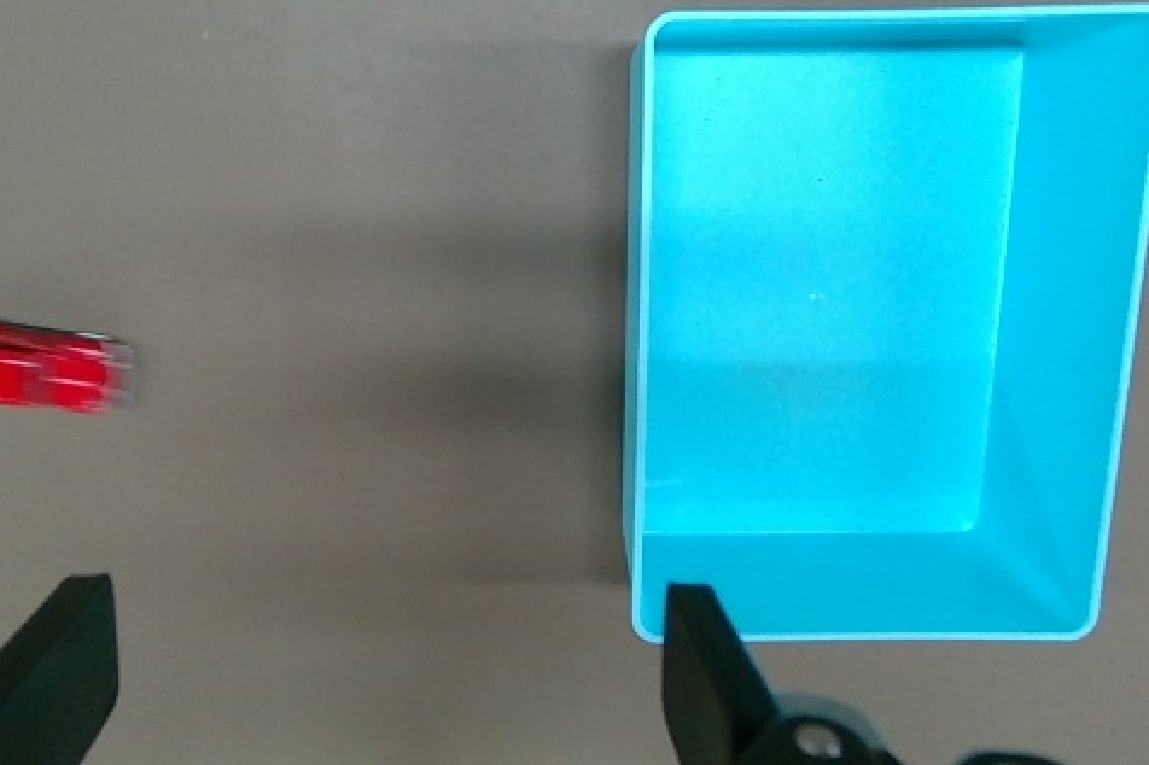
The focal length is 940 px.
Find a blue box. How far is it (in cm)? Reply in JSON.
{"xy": [891, 203], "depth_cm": 53.6}
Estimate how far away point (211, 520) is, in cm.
58.6
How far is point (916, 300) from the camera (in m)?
0.547
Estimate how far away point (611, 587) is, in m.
0.588
